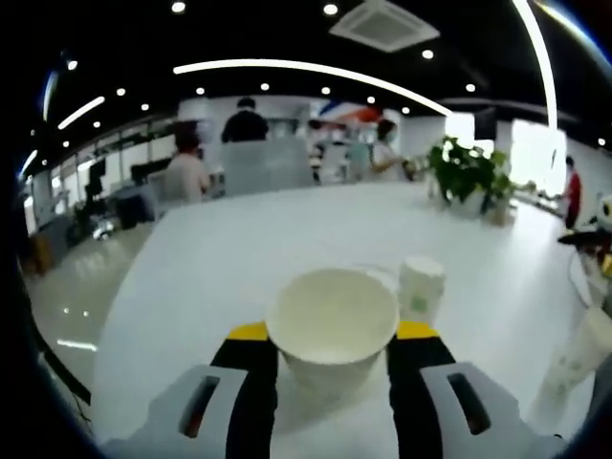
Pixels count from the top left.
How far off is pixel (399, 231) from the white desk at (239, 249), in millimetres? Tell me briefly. Somewhere around 380 mm.
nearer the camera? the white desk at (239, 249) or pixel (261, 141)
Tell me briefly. Closer: the white desk at (239, 249)
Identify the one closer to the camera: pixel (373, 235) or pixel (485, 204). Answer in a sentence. I'd say pixel (373, 235).
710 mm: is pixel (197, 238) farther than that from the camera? no
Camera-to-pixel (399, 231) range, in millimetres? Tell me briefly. Looks like 494 mm.
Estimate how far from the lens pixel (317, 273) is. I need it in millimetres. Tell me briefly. Looks like 120 mm.
